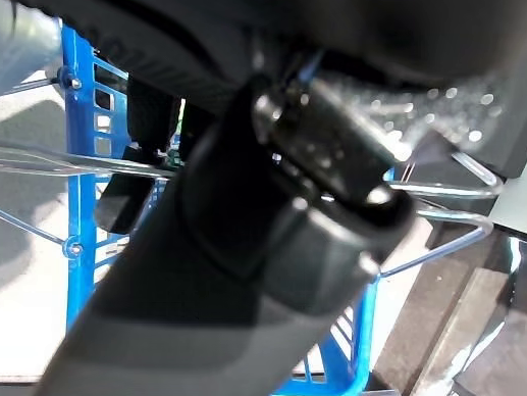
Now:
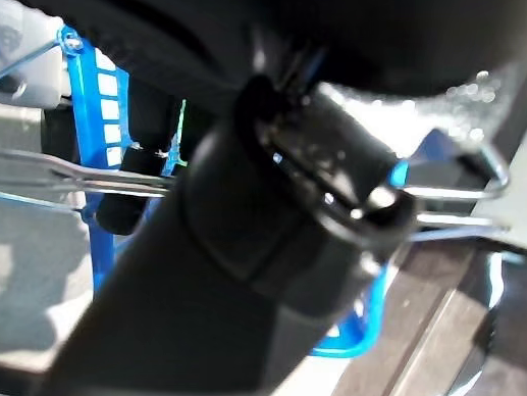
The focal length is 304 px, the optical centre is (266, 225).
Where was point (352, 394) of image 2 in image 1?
[399, 352]
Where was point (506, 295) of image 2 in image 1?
[524, 262]
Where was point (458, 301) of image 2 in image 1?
[484, 276]
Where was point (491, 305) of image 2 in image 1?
[512, 270]
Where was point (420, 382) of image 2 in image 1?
[456, 339]
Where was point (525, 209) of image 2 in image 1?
out of view
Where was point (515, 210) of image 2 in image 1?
out of view
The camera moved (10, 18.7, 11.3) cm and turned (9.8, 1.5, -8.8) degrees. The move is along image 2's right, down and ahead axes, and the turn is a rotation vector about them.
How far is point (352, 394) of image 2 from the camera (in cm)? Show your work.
Same point in image 1: (399, 352)
Lens distortion: small
Corrected for the turn = (399, 352) rotated by (-9.8, -1.5, 8.8) degrees = (375, 437)
Shift in y = 437 - 394 = 43 px
Pixels from centre = 437 - 225 = 212 px
Depth = (focal length * move down - pixels from centre * move ahead) / shift = (304 * 18.7 - 212 * 11.3) / 43 = (5684.8 - 2395.6) / 43 = 3289.2 / 43 = 76.5 cm
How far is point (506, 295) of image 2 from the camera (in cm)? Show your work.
Same point in image 1: (524, 262)
Lens distortion: small
Corrected for the turn = (524, 262) rotated by (-9.8, -1.5, 8.8) degrees = (510, 355)
Shift in y = 355 - 295 = 60 px
Pixels from centre = 355 - 225 = 130 px
Depth = (focal length * move down - pixels from centre * move ahead) / shift = (304 * 18.7 - 130 * 11.3) / 60 = (5684.8 - 1469) / 60 = 4215.8 / 60 = 70.3 cm
